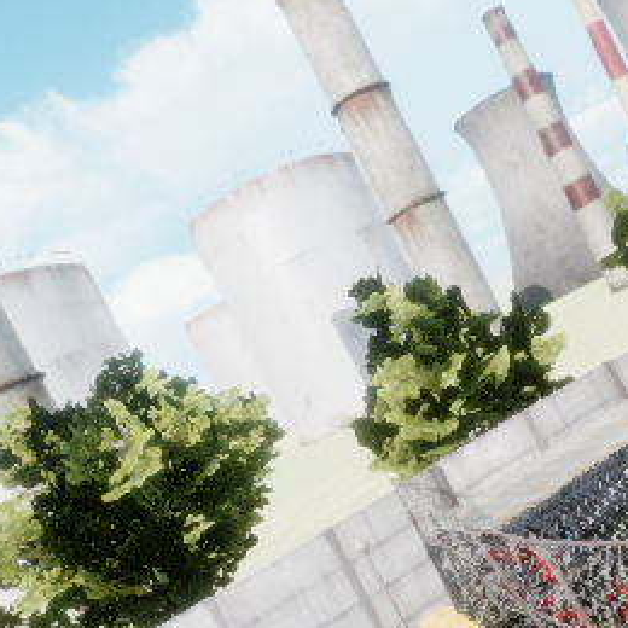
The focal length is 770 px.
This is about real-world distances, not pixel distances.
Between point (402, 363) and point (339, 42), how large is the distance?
54227 mm

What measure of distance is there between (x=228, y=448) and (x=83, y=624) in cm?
529

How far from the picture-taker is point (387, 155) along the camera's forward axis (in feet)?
224

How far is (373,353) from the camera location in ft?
70.8

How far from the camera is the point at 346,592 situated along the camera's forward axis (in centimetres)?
1799

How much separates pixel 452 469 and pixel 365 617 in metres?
4.00

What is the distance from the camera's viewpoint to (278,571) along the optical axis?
17841mm

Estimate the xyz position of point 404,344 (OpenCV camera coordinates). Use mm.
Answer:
(2626, 873, 21542)

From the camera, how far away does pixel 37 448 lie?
20695 mm

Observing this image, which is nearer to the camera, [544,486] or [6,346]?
[544,486]

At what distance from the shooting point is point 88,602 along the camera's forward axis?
2093 centimetres

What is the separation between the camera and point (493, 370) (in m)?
20.5

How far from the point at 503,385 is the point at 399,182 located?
49317 millimetres

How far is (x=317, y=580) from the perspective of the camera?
17.9 m

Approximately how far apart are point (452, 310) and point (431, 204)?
47862 mm

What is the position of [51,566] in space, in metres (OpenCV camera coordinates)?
(-6.62, 6.74, 22.28)

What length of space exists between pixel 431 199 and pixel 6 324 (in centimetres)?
3456

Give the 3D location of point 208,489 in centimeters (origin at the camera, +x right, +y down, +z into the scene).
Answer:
(-261, 475, 2172)

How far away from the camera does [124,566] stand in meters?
19.4
